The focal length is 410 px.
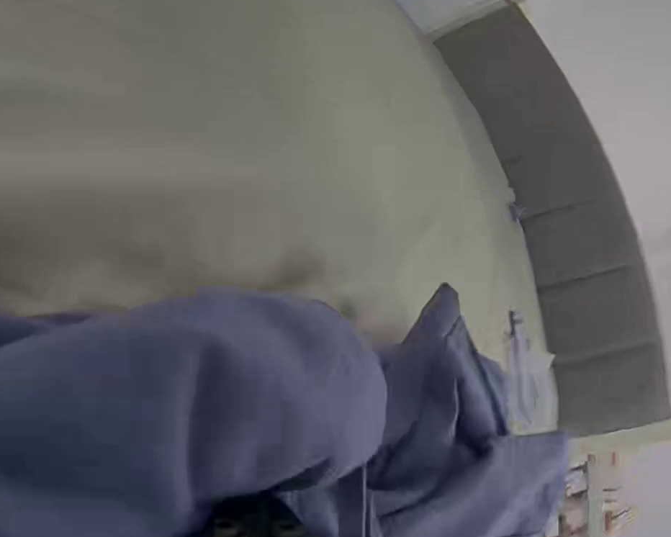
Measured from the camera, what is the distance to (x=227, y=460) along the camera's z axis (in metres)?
0.080

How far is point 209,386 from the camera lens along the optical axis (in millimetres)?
82

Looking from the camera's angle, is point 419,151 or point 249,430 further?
point 419,151

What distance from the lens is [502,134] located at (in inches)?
36.93

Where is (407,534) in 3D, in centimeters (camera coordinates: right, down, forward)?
(3.2, 10.0, 13.4)

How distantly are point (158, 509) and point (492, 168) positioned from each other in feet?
2.842

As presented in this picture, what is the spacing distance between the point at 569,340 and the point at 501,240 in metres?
0.325

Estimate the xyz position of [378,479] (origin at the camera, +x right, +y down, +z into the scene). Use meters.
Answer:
(0.020, 0.082, 0.147)

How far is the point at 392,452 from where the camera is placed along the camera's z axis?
0.493 ft

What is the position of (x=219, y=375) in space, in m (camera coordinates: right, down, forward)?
(-0.025, 0.023, 0.083)

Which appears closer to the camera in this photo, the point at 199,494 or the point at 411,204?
the point at 199,494

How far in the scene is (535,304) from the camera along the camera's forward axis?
0.792m

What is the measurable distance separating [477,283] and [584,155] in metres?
0.676

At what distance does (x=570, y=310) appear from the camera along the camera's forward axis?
0.798 metres

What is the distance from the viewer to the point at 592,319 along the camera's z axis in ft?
2.532

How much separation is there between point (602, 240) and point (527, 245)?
0.577ft

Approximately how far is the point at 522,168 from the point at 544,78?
26.8 centimetres

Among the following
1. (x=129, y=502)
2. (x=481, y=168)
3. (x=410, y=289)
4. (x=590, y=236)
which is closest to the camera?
(x=129, y=502)

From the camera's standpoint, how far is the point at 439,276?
11.39 inches

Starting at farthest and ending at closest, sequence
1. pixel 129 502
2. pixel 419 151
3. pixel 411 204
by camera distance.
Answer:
pixel 419 151 → pixel 411 204 → pixel 129 502

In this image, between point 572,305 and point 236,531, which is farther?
point 572,305

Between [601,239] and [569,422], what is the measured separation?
39.1cm

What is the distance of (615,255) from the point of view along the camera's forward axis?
76.9cm
